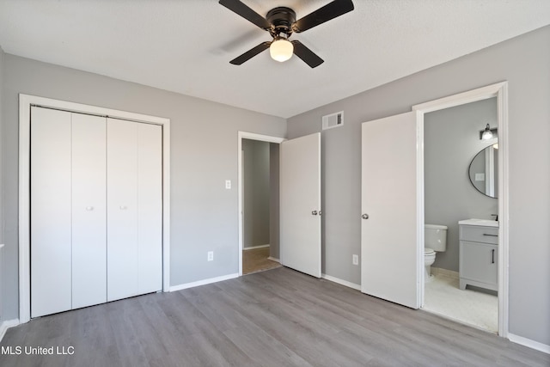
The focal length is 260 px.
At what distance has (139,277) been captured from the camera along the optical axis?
9.86 ft

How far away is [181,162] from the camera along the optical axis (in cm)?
330

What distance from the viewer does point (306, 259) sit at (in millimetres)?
3791

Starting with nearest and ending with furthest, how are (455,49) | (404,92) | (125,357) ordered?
(125,357) → (455,49) → (404,92)

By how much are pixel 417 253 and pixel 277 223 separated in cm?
238

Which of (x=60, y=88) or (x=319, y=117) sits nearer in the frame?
(x=60, y=88)

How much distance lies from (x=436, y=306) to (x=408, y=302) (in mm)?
330

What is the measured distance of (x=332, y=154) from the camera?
11.9 ft

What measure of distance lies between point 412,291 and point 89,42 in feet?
12.2

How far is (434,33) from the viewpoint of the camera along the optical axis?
2035 millimetres

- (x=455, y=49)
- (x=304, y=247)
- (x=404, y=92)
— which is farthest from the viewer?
(x=304, y=247)

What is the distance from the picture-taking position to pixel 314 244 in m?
3.67

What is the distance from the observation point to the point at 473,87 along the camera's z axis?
234 centimetres

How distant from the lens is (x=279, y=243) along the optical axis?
4.41m

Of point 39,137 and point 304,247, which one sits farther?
point 304,247

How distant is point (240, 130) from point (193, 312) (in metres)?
2.41

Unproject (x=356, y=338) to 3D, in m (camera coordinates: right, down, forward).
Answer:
(0.67, 1.27, 2.16)

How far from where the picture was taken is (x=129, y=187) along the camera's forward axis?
2.94 meters

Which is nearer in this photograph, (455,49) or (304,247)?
(455,49)

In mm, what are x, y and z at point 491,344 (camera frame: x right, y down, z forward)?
(1686, 1253, 2055)

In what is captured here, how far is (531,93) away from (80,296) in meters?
4.40

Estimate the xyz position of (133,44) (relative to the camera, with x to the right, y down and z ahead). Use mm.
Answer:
(-1175, -1157, 2189)

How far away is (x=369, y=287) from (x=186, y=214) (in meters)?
2.37
